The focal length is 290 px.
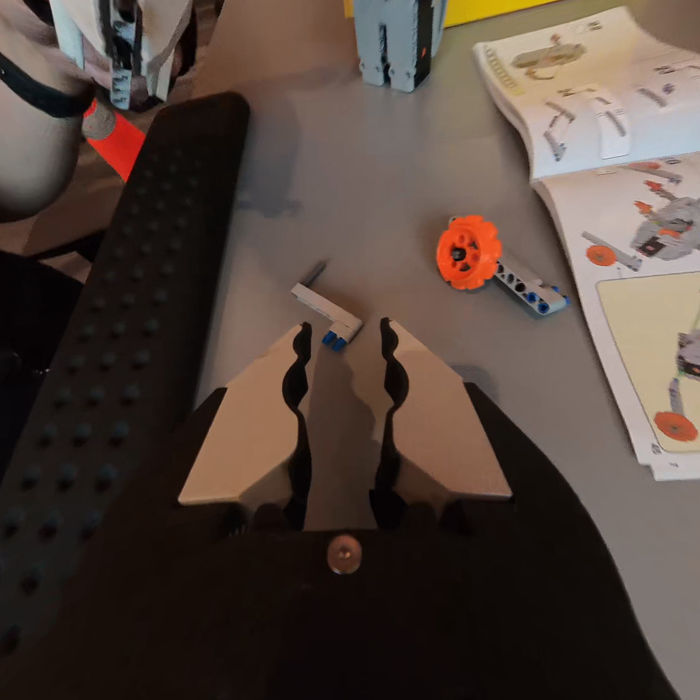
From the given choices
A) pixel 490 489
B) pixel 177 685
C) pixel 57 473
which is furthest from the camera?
pixel 57 473

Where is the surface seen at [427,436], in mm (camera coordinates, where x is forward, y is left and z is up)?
(77, -20, -23)

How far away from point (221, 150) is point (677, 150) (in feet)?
1.07

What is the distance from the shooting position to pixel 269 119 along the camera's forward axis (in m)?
0.29

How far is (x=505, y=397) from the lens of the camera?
0.15 m

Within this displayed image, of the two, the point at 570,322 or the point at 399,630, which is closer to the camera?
the point at 399,630

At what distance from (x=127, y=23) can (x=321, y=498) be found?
219mm

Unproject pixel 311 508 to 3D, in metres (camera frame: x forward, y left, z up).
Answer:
(0.149, 0.019, -0.080)

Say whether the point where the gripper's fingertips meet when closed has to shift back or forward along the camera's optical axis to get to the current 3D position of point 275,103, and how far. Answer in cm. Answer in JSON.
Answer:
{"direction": "forward", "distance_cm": 14.6}

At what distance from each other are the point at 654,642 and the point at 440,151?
0.29m

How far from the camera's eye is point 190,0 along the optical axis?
0.14 meters

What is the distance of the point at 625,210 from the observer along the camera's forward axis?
17.2 centimetres

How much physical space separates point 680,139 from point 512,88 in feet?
0.39

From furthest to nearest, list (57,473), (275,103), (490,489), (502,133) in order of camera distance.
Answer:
(275,103), (502,133), (57,473), (490,489)

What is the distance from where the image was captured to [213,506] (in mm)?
62

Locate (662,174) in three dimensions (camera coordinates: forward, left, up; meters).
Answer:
(0.177, -0.189, 0.106)

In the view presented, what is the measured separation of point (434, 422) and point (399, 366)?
0.03 m

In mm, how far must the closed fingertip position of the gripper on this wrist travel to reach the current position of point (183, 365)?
106

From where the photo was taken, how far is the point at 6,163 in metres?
0.27

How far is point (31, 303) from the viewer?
238mm

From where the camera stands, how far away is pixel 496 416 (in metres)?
0.08

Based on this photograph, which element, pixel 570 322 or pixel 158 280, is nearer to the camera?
pixel 570 322

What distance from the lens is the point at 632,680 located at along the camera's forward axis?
0.04 metres

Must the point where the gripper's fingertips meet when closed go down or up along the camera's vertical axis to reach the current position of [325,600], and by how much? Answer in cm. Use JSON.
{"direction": "down", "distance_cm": 5.1}

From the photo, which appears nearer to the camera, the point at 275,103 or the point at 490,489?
the point at 490,489

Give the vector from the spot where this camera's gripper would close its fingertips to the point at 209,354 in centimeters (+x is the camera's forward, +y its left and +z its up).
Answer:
(4.2, 9.2, -1.6)

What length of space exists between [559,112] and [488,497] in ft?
0.86
